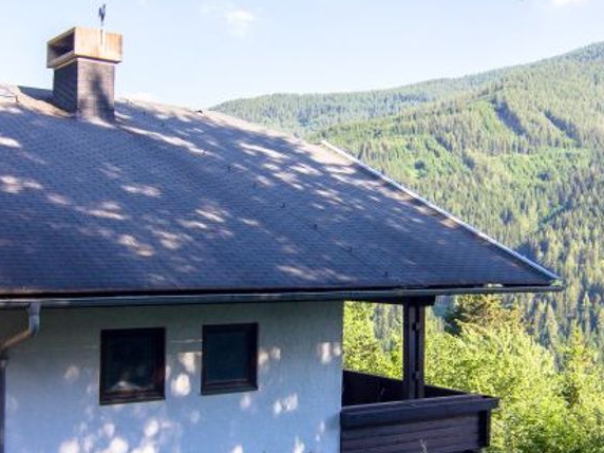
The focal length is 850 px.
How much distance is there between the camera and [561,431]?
17548 mm

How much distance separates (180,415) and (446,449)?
12.6 feet

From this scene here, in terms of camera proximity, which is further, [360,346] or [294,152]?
[360,346]

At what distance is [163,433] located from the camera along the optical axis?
29.7 ft

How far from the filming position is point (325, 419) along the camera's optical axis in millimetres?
10391

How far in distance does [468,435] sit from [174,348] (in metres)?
4.42

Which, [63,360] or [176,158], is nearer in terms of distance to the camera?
[63,360]

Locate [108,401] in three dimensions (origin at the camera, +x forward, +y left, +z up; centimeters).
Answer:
(872, 200, -181)

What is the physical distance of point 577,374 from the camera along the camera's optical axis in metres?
22.0

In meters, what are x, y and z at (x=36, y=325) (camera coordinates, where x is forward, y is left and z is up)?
(7.41, 2.31, -0.87)

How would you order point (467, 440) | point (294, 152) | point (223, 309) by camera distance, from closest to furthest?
point (223, 309) < point (467, 440) < point (294, 152)

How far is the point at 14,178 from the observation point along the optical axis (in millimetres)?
9716

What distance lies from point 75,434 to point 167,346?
134 cm

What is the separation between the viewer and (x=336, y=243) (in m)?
10.6

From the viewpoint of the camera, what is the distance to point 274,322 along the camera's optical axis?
10.0 m

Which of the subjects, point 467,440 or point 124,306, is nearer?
point 124,306

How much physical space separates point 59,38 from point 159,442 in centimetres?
717

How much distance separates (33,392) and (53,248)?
1407 millimetres

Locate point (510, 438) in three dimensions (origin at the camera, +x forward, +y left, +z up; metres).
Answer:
(17.60, -4.34, -4.42)

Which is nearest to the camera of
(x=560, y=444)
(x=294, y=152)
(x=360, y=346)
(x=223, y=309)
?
(x=223, y=309)

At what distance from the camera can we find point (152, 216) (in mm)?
9762

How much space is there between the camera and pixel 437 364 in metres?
24.1

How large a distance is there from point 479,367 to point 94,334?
1608cm
